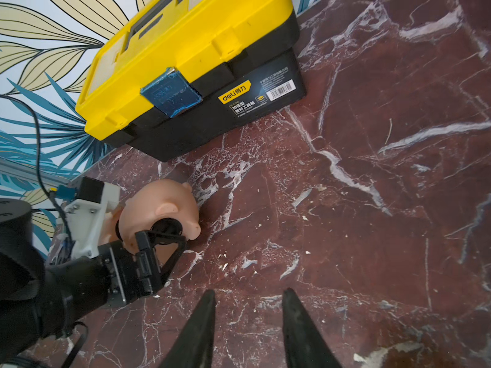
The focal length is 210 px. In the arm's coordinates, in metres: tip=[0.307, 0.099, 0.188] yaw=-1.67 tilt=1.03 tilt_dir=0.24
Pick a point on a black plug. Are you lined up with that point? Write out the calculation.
Black plug: at (166, 227)
Spot straight below the gripper: (326, 298)
Offset right in the picture ≈ -0.185 m
Offset up in the picture ≈ 0.080 m
Picture right, in the arm's axes = (cos(yaw), sin(yaw)) = (cos(-1.67), sin(-1.67)) = (-0.099, -0.995)
Picture up, in the arm's axes = (-sin(yaw), cos(yaw)) = (0.995, -0.099)
Move = offset right * picture right + offset up * picture up = -0.185 * (-0.099, -0.995) + 0.080 * (0.995, -0.099) = (0.098, 0.176) m
New position = tip + move = (0.307, 0.099) + (0.098, 0.176) = (0.405, 0.275) m
Distance to move = sqrt(0.098^2 + 0.176^2) = 0.201 m
Lined up (within 0.02 m)? 0.201 >= 0.02, so no
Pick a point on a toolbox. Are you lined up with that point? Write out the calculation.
Toolbox: at (193, 73)
Spot straight below the gripper: (326, 298)
Offset right in the picture ≈ -0.094 m
Offset up in the picture ≈ 0.235 m
Picture right, in the arm's axes = (cos(yaw), sin(yaw)) = (cos(-1.67), sin(-1.67)) = (-0.099, -0.995)
Picture up, in the arm's axes = (-sin(yaw), cos(yaw)) = (0.995, -0.099)
Move = offset right * picture right + offset up * picture up = -0.094 * (-0.099, -0.995) + 0.235 * (0.995, -0.099) = (0.243, 0.070) m
New position = tip + move = (0.307, 0.099) + (0.243, 0.070) = (0.550, 0.169) m
Distance to move = sqrt(0.243^2 + 0.070^2) = 0.253 m
Lined up (within 0.02 m)? 0.253 >= 0.02, so no
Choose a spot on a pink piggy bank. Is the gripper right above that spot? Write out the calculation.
Pink piggy bank: at (164, 200)
Spot straight below the gripper: (326, 298)
Offset right in the picture ≈ -0.186 m
Offset up in the picture ≈ 0.113 m
Picture right, in the arm's axes = (cos(yaw), sin(yaw)) = (cos(-1.67), sin(-1.67)) = (-0.099, -0.995)
Picture up, in the arm's axes = (-sin(yaw), cos(yaw)) = (0.995, -0.099)
Move = offset right * picture right + offset up * picture up = -0.186 * (-0.099, -0.995) + 0.113 * (0.995, -0.099) = (0.131, 0.174) m
New position = tip + move = (0.307, 0.099) + (0.131, 0.174) = (0.438, 0.273) m
Distance to move = sqrt(0.131^2 + 0.174^2) = 0.218 m
Lined up (within 0.02 m)? 0.218 >= 0.02, so no
